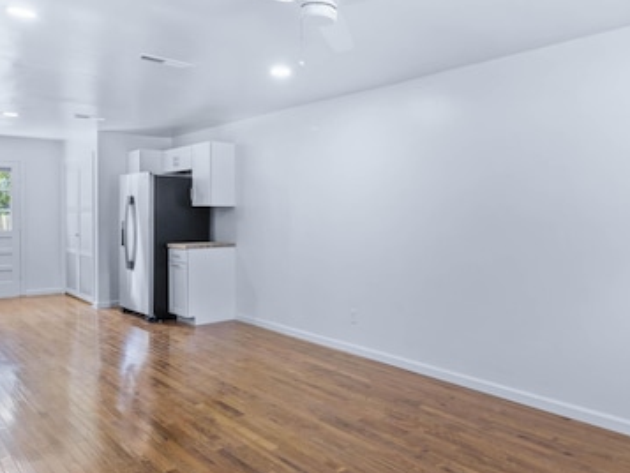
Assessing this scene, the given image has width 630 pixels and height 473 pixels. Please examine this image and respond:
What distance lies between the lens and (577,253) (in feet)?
11.5

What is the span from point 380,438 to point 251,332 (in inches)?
125

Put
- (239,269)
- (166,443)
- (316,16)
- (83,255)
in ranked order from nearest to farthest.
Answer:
(316,16)
(166,443)
(239,269)
(83,255)

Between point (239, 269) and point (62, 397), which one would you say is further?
point (239, 269)

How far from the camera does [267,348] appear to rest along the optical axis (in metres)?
5.50

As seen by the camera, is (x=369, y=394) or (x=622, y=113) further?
(x=369, y=394)

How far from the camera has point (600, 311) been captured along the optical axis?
11.1 feet

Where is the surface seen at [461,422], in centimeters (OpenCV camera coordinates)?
(98, 124, 349)

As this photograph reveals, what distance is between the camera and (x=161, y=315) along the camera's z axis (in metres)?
7.05

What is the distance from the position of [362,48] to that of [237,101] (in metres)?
2.29

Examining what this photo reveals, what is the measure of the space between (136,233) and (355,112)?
139 inches

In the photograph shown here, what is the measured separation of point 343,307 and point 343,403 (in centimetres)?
159

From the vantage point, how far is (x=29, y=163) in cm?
907

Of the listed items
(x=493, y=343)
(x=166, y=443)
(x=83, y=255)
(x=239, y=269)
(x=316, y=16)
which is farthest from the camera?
(x=83, y=255)

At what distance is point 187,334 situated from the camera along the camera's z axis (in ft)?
20.4

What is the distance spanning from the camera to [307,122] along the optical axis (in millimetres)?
5831

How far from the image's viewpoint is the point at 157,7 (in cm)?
324

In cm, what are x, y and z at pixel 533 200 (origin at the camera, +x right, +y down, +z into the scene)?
(157, -26, 377)

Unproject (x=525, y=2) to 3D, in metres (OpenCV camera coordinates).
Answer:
(1.17, -1.29, 2.96)

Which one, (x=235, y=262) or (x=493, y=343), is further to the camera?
(x=235, y=262)

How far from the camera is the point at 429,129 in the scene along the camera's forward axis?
454 cm

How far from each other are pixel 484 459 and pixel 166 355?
10.9 feet

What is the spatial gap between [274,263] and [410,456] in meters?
3.61
